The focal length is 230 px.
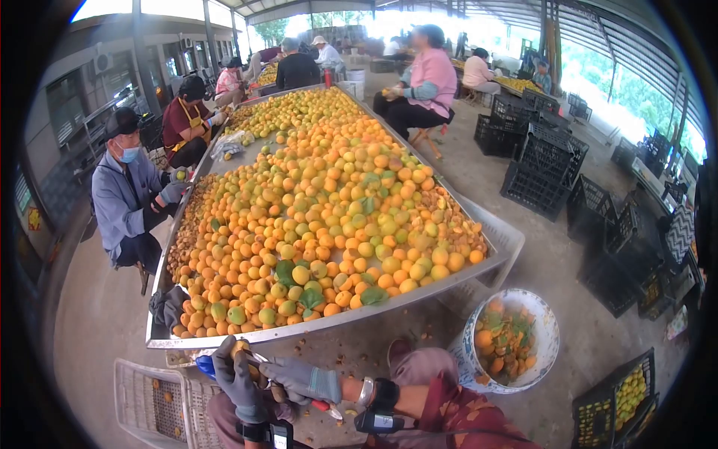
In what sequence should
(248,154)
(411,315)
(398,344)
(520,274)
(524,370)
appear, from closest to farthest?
1. (524,370)
2. (398,344)
3. (411,315)
4. (520,274)
5. (248,154)

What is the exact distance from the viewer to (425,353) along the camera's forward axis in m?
0.38

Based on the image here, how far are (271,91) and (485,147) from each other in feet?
7.82

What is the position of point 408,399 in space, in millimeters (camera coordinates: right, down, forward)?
(68, 275, 257)

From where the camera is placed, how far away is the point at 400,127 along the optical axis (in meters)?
1.43

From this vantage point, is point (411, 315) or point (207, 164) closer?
point (411, 315)

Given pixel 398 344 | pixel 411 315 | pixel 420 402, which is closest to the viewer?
pixel 420 402

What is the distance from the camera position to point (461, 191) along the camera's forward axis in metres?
1.51

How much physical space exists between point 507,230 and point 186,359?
5.244 feet

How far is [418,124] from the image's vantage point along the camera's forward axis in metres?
1.52

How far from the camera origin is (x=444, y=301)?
87.5 cm

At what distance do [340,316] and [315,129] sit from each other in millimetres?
979

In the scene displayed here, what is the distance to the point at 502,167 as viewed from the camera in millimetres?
1633

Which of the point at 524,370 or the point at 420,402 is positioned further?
the point at 524,370

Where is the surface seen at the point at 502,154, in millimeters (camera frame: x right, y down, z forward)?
(1243, -555, 1723)

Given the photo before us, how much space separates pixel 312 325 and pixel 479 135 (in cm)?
217.2

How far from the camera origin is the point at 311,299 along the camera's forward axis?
488 millimetres

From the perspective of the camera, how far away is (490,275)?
37.75 inches

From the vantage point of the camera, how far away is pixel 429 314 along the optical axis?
2.860ft

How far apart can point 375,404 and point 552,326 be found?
59.0 cm

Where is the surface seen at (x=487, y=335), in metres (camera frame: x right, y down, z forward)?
(0.341, 0.325, 0.502)

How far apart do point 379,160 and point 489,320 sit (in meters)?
0.61

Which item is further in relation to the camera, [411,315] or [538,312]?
[411,315]
